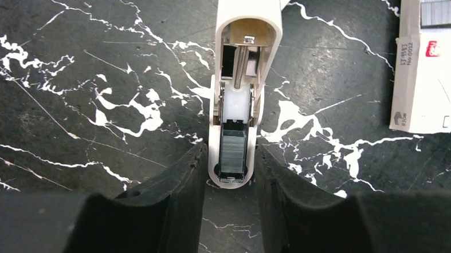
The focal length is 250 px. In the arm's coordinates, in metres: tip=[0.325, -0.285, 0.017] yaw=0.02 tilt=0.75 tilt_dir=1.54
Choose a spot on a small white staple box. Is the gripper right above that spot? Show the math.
Small white staple box: pixel (433, 38)
Going straight down, the gripper lands at: (229, 147)
Gap right in the image ≈ 0.107 m
Gap up in the image ≈ 0.062 m
Image right, in the arm's axes = (cos(yaw), sin(yaw)) = (cos(0.02), sin(0.02)) = (1.000, 0.020)
Image up, in the arm's axes = (-sin(yaw), cos(yaw)) = (-0.020, 1.000)
Move = gap right × image right + gap up × image up = 0.107 × (1.000, 0.020) + 0.062 × (-0.020, 1.000) = (0.106, 0.064) m
New position = tip + move = (0.325, -0.285) + (0.106, 0.064) = (0.431, -0.221) m
Distance to move = √(0.106² + 0.064²) = 0.124 m
Lined up (within 0.02 m)? 0.124 ≥ 0.02, so no
